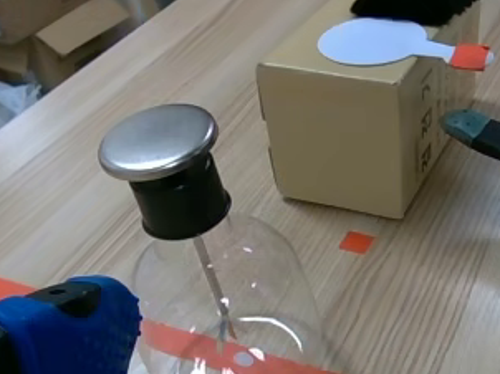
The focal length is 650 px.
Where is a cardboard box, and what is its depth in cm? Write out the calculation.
Location: (360, 139)
Edge pixels: (290, 37), (421, 182)
Span in the image = √((421 − 290)² + (182 − 37)²) = 195 px
True span ≈ 13.1 cm
Distance from the camera = focal length × true span / span in the image = 650 × 13.1 / 195 = 43.7 cm
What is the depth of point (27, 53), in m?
2.07
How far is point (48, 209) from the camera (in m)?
0.51
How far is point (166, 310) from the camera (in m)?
0.30
